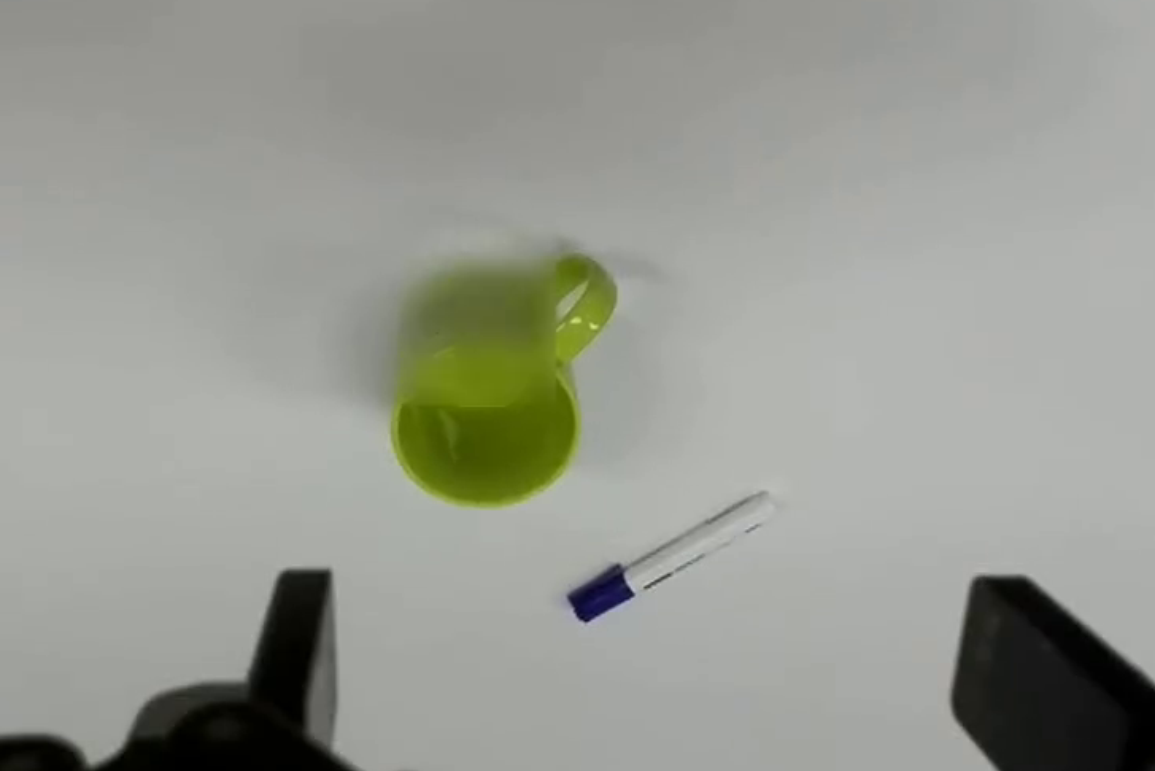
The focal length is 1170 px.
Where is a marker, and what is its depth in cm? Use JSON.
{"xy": [750, 514], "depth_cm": 65.2}
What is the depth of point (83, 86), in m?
0.544
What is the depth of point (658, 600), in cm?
69.8
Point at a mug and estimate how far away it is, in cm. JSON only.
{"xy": [488, 339], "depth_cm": 50.5}
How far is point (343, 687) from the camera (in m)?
0.747
